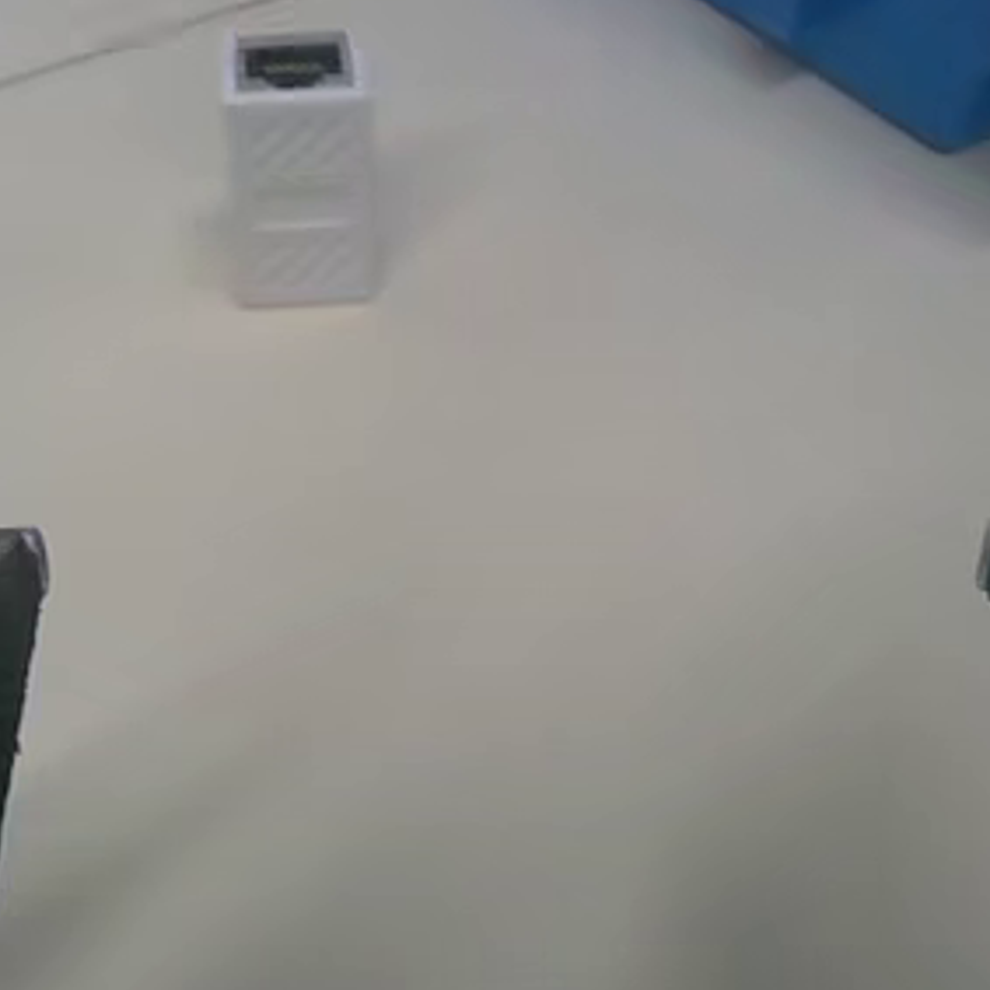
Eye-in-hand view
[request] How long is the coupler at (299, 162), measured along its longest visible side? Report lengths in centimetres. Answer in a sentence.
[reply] The length of the coupler at (299, 162) is about 3.7 centimetres.
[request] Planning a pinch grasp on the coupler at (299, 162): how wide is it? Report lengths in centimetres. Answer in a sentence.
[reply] The coupler at (299, 162) has a width of 1.9 centimetres.
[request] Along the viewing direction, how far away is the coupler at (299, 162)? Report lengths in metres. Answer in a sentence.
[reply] The distance between the lens and the coupler at (299, 162) is 0.175 metres.
